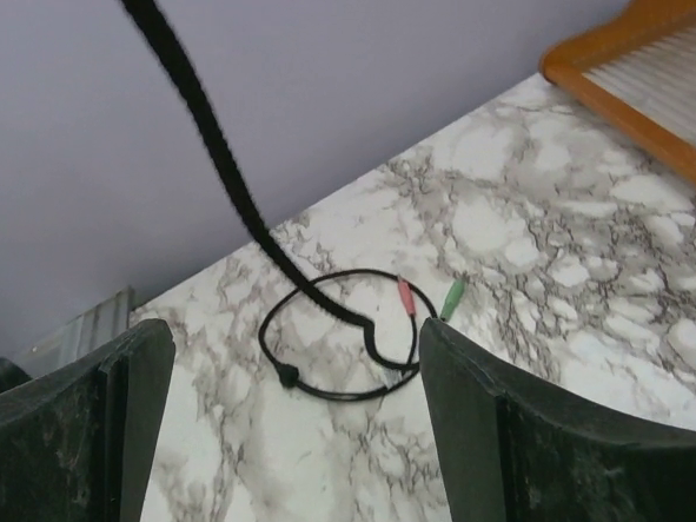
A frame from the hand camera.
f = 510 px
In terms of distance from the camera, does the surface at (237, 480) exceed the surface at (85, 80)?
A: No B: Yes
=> A: No
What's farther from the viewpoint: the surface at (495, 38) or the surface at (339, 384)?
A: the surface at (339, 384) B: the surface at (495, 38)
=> B: the surface at (495, 38)
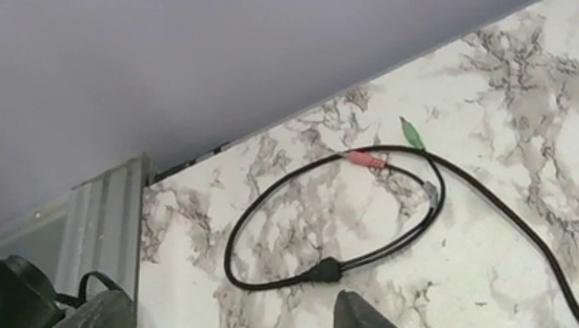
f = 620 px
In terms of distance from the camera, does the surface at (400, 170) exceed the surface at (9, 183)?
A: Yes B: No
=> B: No
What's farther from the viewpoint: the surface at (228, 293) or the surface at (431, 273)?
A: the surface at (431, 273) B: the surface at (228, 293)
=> B: the surface at (228, 293)
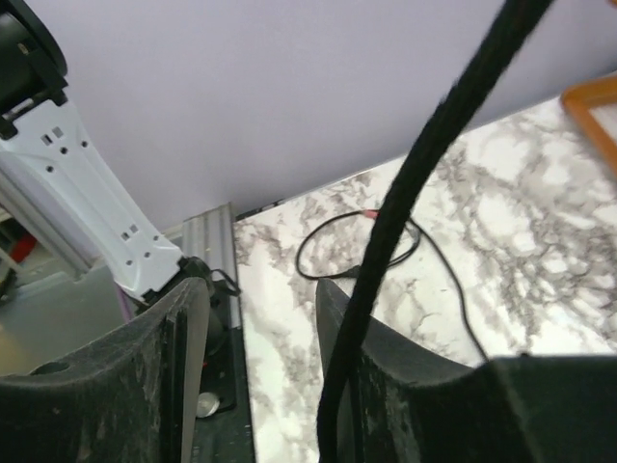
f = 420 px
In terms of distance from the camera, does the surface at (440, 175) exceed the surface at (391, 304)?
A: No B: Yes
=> B: Yes
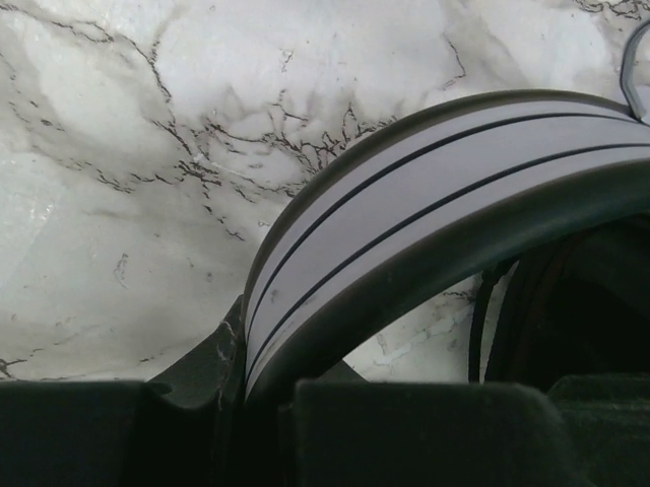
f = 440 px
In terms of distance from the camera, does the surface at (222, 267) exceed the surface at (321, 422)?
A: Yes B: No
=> A: Yes
